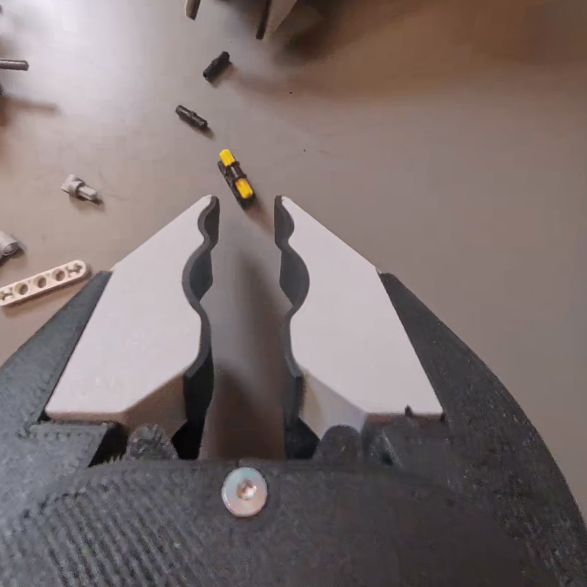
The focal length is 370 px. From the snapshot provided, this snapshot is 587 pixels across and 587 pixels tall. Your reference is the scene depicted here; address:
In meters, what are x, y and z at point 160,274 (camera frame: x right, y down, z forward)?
(-0.034, -0.005, 0.091)

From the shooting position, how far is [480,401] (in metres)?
0.074

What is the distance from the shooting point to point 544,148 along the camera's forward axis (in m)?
0.182

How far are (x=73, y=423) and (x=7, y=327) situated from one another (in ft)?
0.393

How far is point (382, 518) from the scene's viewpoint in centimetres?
5.5

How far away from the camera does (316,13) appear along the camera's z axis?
17.7cm

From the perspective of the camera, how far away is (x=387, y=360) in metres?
0.079

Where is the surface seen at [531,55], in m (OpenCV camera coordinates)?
(0.117, -0.120, 0.186)

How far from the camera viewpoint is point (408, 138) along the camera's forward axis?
17.6cm

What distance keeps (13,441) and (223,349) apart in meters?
0.100

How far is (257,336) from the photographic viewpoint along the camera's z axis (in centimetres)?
16.0

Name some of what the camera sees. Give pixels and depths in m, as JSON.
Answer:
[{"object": "bench", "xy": [429, 175], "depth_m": 0.175}]

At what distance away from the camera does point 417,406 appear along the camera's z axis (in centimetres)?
7.2
